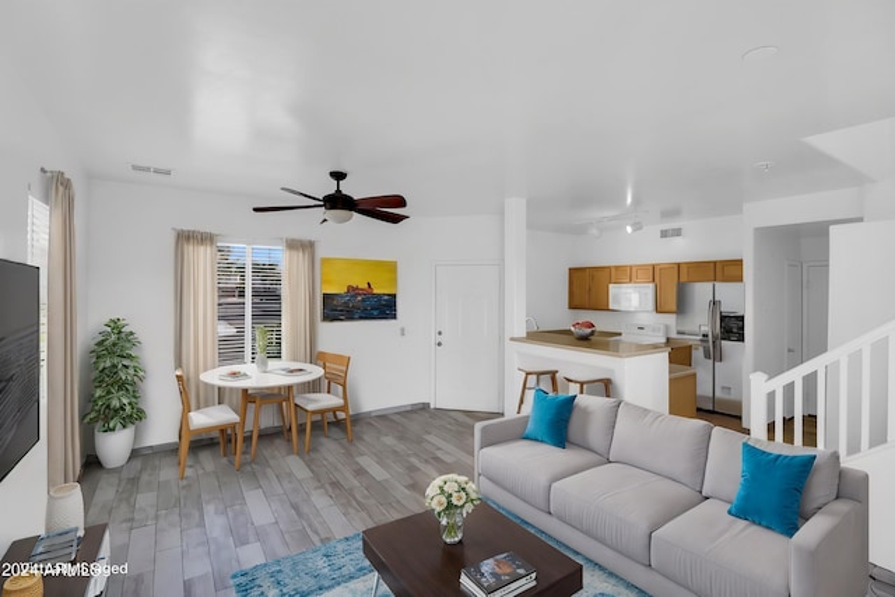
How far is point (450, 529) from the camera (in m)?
2.107
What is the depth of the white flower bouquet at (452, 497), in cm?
205.1
